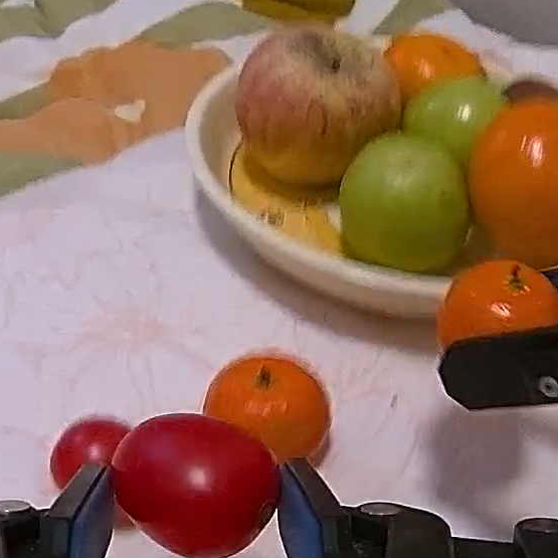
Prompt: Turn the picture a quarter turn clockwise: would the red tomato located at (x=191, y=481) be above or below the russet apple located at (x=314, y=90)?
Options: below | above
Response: above

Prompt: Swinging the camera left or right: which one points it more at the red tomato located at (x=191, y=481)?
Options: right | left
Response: left

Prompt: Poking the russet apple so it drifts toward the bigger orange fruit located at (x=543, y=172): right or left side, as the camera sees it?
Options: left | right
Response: left

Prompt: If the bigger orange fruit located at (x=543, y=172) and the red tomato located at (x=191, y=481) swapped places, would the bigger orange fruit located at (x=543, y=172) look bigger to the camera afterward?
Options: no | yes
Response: yes

